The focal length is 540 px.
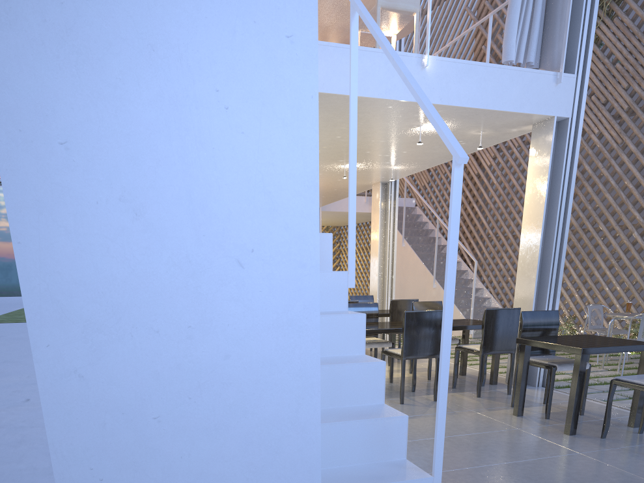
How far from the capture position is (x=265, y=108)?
0.40 metres

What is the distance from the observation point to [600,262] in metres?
4.49

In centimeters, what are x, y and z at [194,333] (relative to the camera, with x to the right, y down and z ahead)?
(-9, 6, 37)

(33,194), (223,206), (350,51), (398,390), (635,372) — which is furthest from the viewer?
(635,372)

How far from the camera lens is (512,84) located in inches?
107

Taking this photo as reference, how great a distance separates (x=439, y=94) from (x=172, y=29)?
2326 millimetres

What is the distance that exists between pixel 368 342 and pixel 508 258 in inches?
122

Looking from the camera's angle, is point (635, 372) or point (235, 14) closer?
point (235, 14)

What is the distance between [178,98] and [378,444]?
31.2 inches

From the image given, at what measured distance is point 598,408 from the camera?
227cm

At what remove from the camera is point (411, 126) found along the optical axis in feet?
9.65

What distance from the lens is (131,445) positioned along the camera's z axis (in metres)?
0.35

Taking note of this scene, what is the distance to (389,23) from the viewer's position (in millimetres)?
2827

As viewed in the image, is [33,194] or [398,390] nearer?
[33,194]

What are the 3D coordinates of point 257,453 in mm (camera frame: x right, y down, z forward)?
(-49, 150, 377)

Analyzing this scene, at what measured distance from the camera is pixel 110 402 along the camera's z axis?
35 cm

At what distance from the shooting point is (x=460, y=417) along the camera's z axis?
212cm

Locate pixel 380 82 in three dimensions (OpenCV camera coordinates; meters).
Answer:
(0.23, -0.58, 2.51)

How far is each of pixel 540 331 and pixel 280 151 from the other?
2.21 metres

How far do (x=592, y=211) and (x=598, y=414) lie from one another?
111 inches

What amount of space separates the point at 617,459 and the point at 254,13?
5.67 ft

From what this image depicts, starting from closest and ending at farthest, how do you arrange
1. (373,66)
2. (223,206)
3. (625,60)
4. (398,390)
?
(223,206) → (373,66) → (398,390) → (625,60)
